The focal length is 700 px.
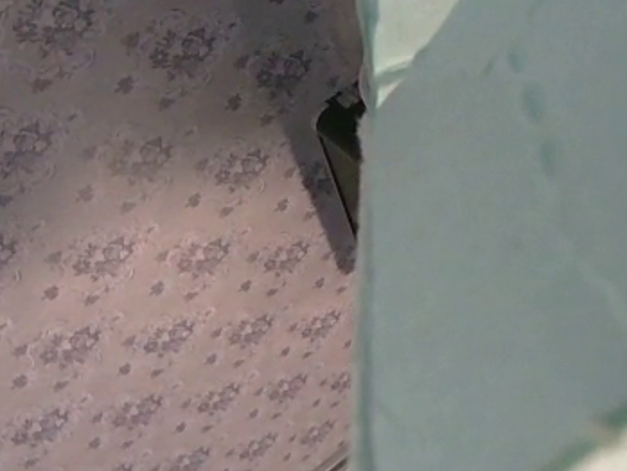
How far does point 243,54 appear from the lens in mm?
535

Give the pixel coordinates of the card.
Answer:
[615, 90]

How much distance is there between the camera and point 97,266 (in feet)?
1.863

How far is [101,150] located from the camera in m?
0.518

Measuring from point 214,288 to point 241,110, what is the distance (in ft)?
0.565

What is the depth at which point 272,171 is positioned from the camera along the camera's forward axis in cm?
61.0

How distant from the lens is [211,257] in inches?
24.61

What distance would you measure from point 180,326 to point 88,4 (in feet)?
0.973

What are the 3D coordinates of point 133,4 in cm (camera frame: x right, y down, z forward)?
(-11.6, -15.1, 47.4)

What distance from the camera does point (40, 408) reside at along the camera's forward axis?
2.012 feet

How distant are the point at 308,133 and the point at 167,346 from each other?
23.1 cm

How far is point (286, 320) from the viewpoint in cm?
72.2

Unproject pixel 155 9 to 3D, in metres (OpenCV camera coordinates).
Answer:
(-0.104, -0.150, 0.482)

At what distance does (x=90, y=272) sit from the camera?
56.7 centimetres

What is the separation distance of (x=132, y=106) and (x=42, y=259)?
134mm

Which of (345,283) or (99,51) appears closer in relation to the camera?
(99,51)

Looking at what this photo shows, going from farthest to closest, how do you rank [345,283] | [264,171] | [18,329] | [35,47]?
1. [345,283]
2. [264,171]
3. [18,329]
4. [35,47]

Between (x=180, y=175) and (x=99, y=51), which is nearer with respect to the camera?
(x=99, y=51)
